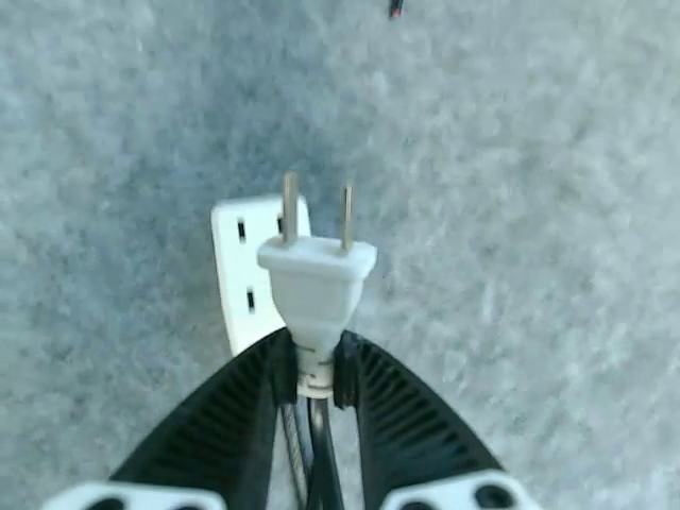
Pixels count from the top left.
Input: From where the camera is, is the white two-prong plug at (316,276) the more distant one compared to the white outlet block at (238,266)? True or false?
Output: False.
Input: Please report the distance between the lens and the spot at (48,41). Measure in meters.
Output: Approximately 0.157 meters.
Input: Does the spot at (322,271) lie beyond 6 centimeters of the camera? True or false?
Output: True.
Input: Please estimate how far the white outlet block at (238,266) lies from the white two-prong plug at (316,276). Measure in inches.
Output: Approximately 1.8 inches.
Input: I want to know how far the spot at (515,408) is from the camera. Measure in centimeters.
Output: Approximately 16.6 centimeters.
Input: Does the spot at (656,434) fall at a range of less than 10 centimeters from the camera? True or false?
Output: False.
